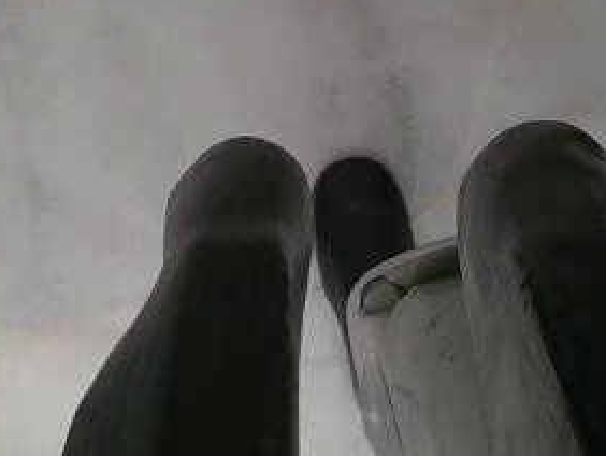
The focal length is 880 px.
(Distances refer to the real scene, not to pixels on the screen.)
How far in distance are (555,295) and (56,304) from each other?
0.602m

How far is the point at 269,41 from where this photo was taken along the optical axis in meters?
0.608

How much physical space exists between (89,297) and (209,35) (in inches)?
8.11

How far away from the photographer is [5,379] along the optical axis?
648mm

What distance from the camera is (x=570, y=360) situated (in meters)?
0.066

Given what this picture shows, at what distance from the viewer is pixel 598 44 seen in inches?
23.72

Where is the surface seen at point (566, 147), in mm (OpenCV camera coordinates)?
(28, -8, 91)

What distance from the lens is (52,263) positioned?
24.98 inches

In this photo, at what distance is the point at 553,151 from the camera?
8.9 cm

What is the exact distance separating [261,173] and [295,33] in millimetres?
526

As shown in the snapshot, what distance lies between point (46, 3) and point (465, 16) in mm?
296

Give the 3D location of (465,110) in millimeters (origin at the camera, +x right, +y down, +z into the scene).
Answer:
(114, -83, 610)

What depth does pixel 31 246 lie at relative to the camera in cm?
63.3

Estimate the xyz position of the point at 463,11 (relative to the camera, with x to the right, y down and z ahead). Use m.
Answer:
(0.112, -0.152, 0.602)

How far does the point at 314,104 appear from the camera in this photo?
61.3 centimetres

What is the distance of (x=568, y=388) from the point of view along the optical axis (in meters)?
0.065

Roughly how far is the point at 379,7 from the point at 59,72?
0.231 meters
